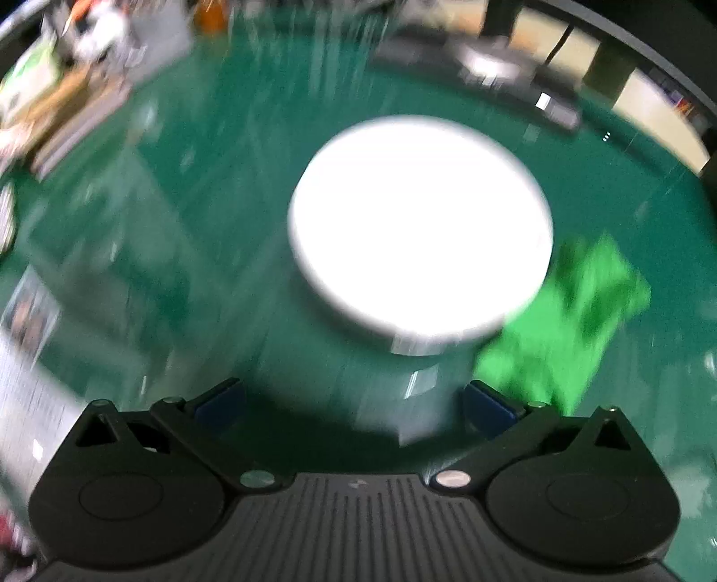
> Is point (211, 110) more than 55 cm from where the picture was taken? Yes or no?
No.
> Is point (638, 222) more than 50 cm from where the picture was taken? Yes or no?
No.
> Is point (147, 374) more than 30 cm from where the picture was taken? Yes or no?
No.
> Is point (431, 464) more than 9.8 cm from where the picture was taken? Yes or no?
Yes.
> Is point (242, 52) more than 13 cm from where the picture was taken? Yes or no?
Yes.
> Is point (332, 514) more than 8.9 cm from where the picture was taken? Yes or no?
No.
